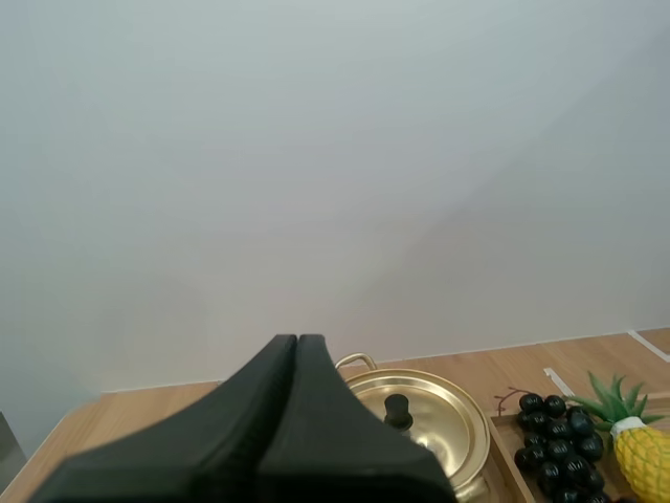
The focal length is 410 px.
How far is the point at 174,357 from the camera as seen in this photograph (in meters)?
0.577

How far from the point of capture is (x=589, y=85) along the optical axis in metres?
0.488

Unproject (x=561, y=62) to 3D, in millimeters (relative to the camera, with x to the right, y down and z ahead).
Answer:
(259, -222, 476)

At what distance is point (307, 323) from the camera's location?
57.2 cm

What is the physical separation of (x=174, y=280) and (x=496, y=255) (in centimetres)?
43.5

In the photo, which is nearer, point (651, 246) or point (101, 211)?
point (101, 211)

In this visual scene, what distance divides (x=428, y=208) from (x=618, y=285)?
12.44 inches

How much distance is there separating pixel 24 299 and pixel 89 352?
0.107 m

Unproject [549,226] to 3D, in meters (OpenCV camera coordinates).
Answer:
(0.280, -0.032, 0.549)

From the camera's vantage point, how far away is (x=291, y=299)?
558mm

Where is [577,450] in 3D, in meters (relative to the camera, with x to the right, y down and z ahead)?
(0.220, 0.187, 0.376)

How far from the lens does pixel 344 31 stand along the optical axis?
44.5 centimetres

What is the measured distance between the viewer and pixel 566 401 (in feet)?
1.472

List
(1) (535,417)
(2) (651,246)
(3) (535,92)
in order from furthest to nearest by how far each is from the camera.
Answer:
(2) (651,246), (3) (535,92), (1) (535,417)

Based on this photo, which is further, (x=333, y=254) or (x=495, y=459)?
(x=333, y=254)

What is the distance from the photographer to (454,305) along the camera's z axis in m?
0.580

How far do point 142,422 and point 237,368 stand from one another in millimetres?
136

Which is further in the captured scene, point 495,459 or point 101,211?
point 101,211

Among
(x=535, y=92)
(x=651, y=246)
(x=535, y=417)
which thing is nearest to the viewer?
(x=535, y=417)

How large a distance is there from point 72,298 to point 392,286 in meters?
0.426

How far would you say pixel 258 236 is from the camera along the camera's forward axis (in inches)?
20.58

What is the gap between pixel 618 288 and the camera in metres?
0.591

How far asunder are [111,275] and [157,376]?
0.166 metres
